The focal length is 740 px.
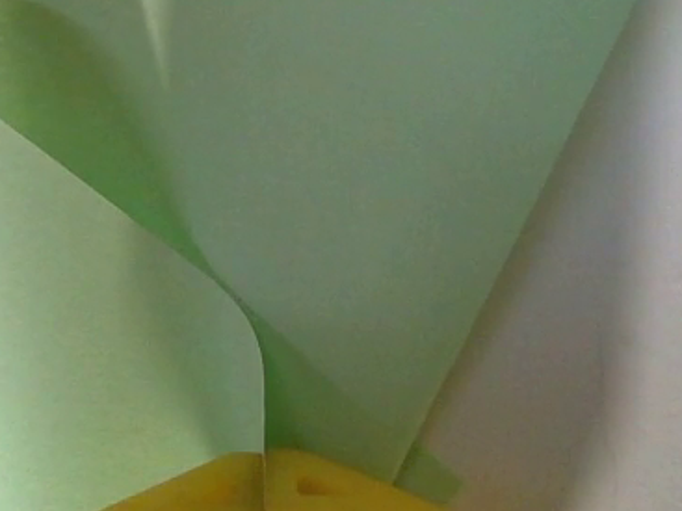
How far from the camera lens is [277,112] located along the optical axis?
9.5 cm

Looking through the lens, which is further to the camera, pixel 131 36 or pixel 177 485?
pixel 131 36

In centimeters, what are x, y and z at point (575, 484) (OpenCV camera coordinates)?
(2.5, 2.4, 8.3)

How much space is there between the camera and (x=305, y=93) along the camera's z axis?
9.3cm

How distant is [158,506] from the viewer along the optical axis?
75 mm

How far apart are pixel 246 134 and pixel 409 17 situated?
0.084ft

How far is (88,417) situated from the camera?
0.105m

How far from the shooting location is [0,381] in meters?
0.113

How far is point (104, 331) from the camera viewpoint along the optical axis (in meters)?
0.104

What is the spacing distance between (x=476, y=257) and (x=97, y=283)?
0.178ft

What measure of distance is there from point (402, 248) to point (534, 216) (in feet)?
0.050

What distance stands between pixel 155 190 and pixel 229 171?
1.3cm

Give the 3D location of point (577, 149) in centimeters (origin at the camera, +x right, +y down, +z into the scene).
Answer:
(2.5, -1.2, 8.3)

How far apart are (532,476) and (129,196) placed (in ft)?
0.211

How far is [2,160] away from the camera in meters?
0.114

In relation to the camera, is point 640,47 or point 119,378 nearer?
point 640,47

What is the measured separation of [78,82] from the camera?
10.9 centimetres

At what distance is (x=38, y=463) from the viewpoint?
11.0cm

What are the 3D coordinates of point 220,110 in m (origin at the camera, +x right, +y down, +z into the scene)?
(-0.017, -0.020, 0.098)

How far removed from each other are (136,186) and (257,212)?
2.1 cm
